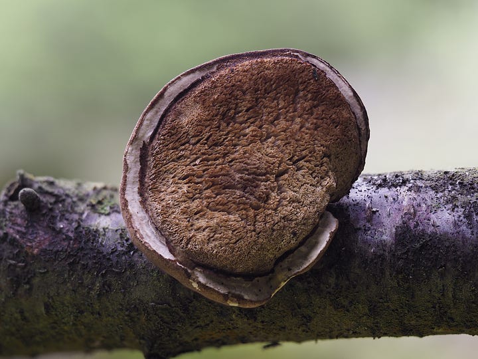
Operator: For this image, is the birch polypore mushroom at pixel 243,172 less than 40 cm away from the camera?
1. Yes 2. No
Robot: 1
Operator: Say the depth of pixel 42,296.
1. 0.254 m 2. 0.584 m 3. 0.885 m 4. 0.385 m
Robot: 1
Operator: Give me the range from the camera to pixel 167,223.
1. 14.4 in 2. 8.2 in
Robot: 2
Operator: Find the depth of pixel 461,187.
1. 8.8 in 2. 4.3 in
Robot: 1
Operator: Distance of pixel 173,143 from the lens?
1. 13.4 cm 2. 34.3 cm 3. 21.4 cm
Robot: 3
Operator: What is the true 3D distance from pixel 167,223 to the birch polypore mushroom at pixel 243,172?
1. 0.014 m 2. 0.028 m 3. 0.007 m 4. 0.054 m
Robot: 2
